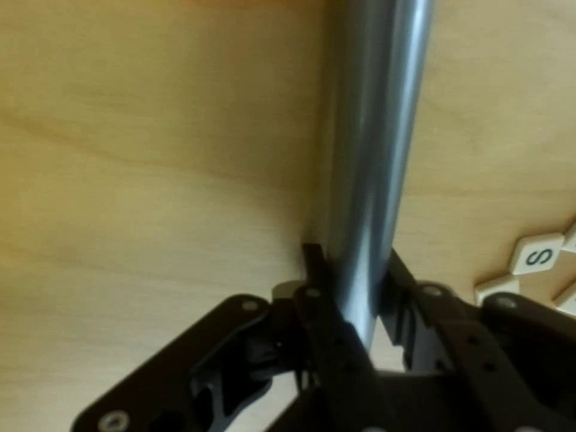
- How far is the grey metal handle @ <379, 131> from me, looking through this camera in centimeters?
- 11.6 cm
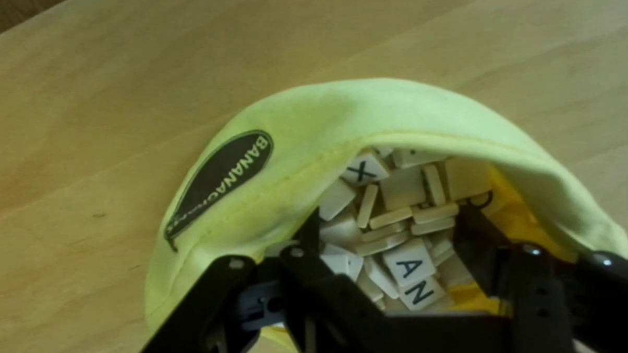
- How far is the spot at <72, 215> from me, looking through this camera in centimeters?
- 17.8 cm
